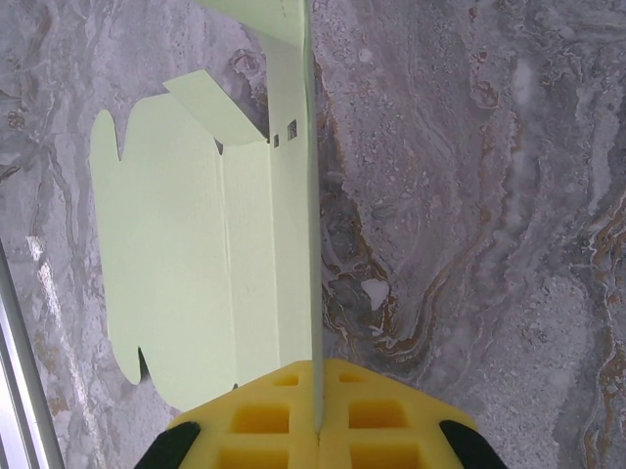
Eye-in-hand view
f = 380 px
<question>Say the depth of pixel (497, 20). Report lengths in cm.</question>
<answer>27.4 cm.</answer>
<question>Tell me the distance from the camera to pixel (39, 169). Report lengths in cm.</question>
<answer>34.9 cm.</answer>
<question>What depth would a depth sensor at the camera report for pixel (326, 220) in cm?</question>
<answer>28.5 cm.</answer>
<question>Does pixel (93, 182) sit beyond the 14 cm mark from the camera? Yes or no?</question>
<answer>Yes.</answer>
